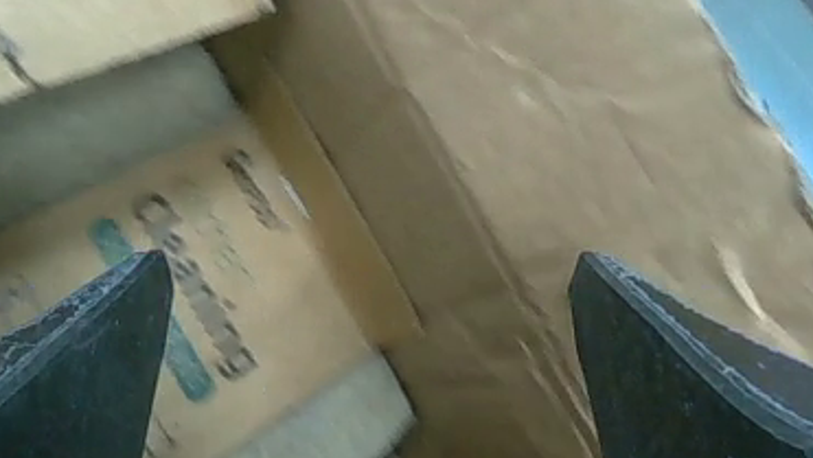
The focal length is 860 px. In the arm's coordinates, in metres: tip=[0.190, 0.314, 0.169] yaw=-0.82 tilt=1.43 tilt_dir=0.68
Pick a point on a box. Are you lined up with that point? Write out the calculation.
Box: pixel (505, 66)
Going straight down, the gripper lands at: (218, 393)
Gap right in the picture ≈ 0.016 m
Gap up in the picture ≈ 0.035 m
Picture right, in the arm's axes = (cos(yaw), sin(yaw)) = (cos(-0.82), sin(-0.82)) = (0.682, -0.731)
Picture up, in the arm's axes = (-sin(yaw), cos(yaw)) = (0.731, 0.682)
Move = gap right · picture right + gap up · picture up = 0.016 · (0.682, -0.731) + 0.035 · (0.731, 0.682) = (0.036, 0.012) m
Goal = tip + move = (0.190, 0.314) + (0.036, 0.012) = (0.226, 0.326) m
Distance to move = √(0.036² + 0.012²) = 0.038 m
Lined up (within 0.02 m)? 0.038 ≥ 0.02, so no
